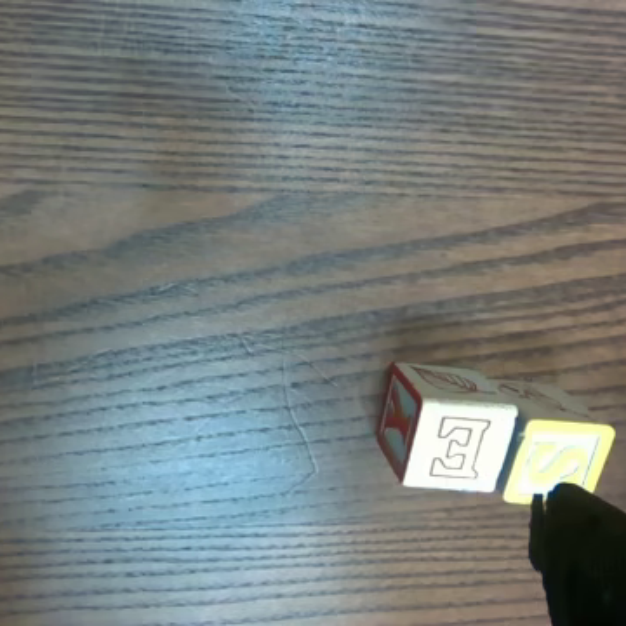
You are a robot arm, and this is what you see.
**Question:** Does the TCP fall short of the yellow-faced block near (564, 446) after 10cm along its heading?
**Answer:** Nope

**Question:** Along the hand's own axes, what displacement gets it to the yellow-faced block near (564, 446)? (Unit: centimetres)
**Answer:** Right 9.5cm, down 4.0cm, forward 6.6cm

